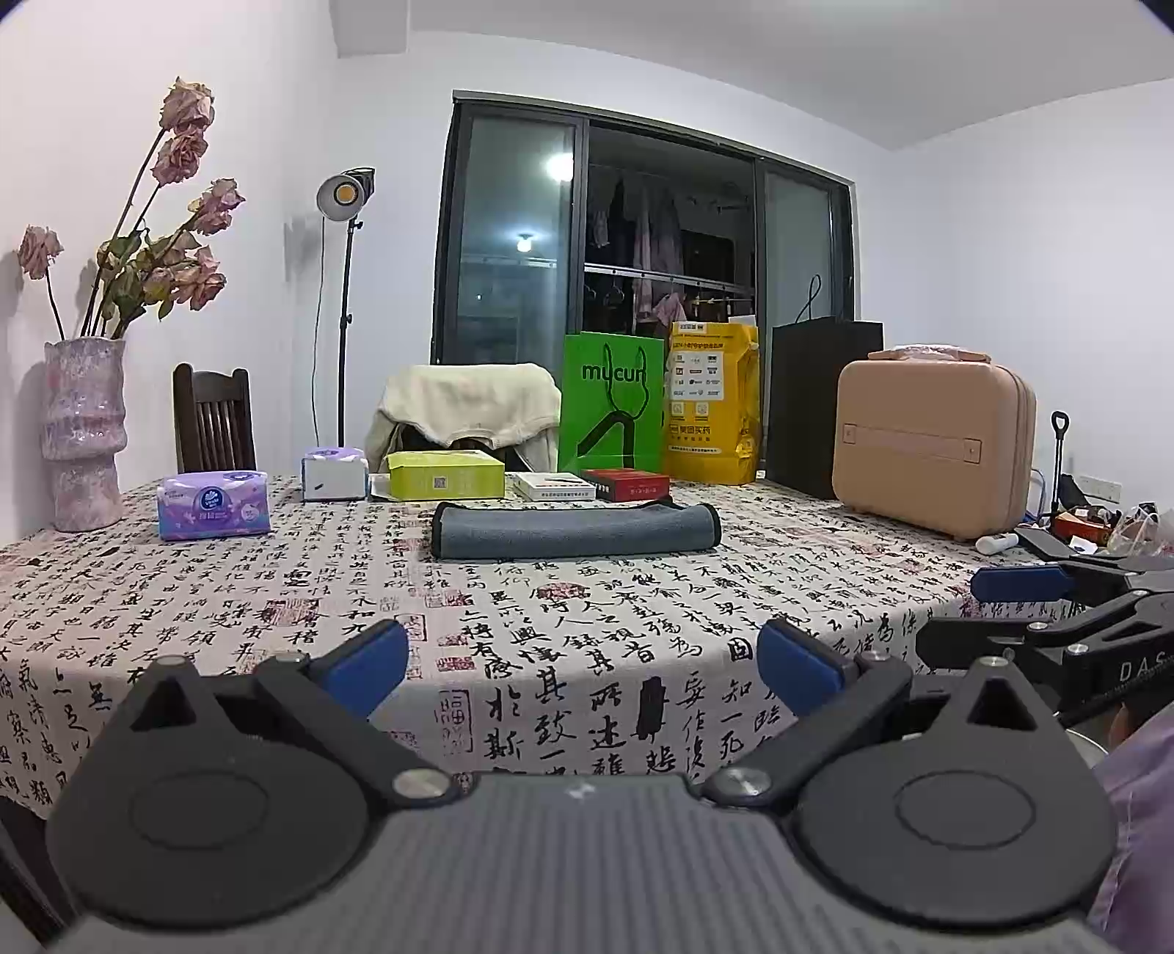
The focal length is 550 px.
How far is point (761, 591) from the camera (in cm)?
45.2
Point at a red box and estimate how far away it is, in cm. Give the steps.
Location: (626, 485)
Edges: (596, 486), (669, 483)
Apparent size = √((669 − 596)² + (486 − 483)²) = 73 px
Physical size ≈ 11.9 cm
Depth = focal length × physical size ÷ apparent size = 550 × 11.9 ÷ 73 = 89.7 cm
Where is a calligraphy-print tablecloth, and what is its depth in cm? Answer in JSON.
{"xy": [588, 632], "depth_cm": 36.3}
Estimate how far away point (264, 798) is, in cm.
4.9
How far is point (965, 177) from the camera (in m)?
2.293
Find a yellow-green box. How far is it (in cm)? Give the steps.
Location: (446, 474)
Edges: (388, 476), (504, 474)
Apparent size = √((504 − 388)² + (476 − 474)²) = 116 px
Physical size ≈ 17.3 cm
Depth = focal length × physical size ÷ apparent size = 550 × 17.3 ÷ 116 = 82.0 cm
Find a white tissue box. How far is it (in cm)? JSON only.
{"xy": [334, 474], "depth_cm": 73.3}
